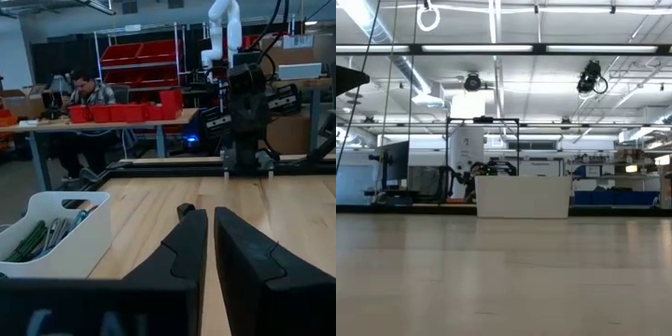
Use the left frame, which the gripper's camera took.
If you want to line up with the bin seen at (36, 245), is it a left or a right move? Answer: left
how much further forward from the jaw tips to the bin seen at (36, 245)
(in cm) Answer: 28.4 cm
